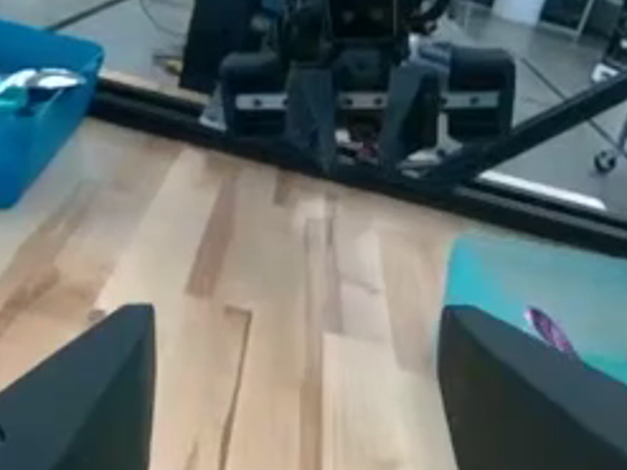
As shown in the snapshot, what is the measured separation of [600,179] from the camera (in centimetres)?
394.3

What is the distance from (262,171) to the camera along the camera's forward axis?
0.730 metres

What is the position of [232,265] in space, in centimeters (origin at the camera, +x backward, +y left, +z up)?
(-54.5, 5.5, -2.0)

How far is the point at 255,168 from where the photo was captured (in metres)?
0.731

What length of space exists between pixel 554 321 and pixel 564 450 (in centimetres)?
47.9

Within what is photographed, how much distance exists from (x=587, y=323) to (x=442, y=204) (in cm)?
24.1

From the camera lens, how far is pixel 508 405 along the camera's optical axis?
3.48 inches

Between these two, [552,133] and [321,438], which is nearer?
[321,438]

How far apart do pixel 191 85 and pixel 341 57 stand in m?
0.659

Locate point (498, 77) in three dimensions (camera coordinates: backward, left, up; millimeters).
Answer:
(-533, -116, 100)

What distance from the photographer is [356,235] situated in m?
0.653

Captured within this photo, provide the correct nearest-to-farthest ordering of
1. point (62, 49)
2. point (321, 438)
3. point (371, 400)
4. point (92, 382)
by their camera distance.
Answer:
1. point (92, 382)
2. point (321, 438)
3. point (371, 400)
4. point (62, 49)

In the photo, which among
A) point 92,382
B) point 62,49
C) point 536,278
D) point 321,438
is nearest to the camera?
point 92,382

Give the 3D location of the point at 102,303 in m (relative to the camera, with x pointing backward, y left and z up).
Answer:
(-0.455, 0.119, -0.038)

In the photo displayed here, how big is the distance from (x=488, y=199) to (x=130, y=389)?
0.709 m

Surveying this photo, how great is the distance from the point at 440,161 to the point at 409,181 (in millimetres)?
34

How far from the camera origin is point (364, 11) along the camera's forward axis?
1.718 feet

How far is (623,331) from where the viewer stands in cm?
55.9

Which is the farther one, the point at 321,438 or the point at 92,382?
the point at 321,438

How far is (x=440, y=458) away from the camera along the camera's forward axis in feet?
1.371

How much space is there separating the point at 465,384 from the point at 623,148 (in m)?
4.533

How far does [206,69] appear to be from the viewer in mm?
1148

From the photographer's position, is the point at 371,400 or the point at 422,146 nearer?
the point at 371,400
